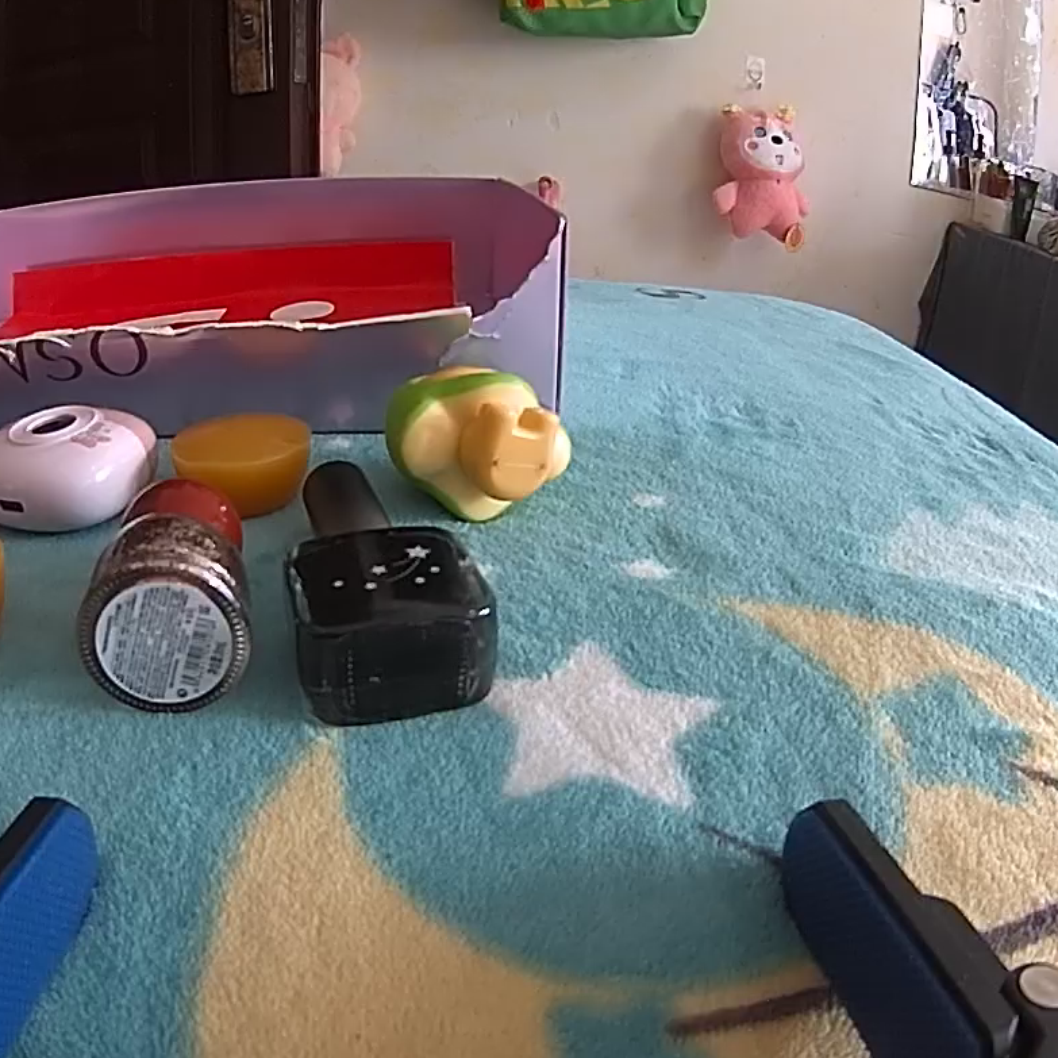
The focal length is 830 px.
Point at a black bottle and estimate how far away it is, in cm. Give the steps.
Pixel: (395, 615)
Edges: (290, 600), (481, 575)
Apparent size = √((481 - 290)² + (600 - 575)²) = 193 px
Physical size ≈ 3.3 cm
Depth = focal length · physical size / apparent size = 830 · 3.3 / 193 = 14.2 cm
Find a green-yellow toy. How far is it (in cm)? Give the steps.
Pixel: (470, 438)
Edges: (432, 373), (515, 500)
Apparent size = √((515 - 432)² + (500 - 373)²) = 152 px
Physical size ≈ 3.7 cm
Depth = focal length · physical size / apparent size = 830 · 3.7 / 152 = 20.2 cm
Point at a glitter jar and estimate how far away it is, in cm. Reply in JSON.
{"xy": [162, 620], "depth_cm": 13.3}
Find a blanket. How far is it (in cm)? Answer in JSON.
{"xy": [433, 1054], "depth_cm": 8.5}
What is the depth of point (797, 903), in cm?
9.8
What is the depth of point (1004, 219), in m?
1.141
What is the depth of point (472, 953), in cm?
9.8
